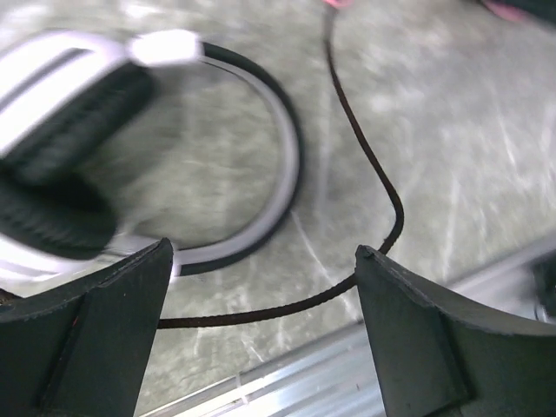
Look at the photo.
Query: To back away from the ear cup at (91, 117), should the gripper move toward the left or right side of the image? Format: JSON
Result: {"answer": "right"}
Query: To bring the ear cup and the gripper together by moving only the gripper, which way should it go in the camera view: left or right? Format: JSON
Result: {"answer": "left"}
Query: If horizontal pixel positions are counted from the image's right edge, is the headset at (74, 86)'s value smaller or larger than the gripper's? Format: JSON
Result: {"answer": "larger"}
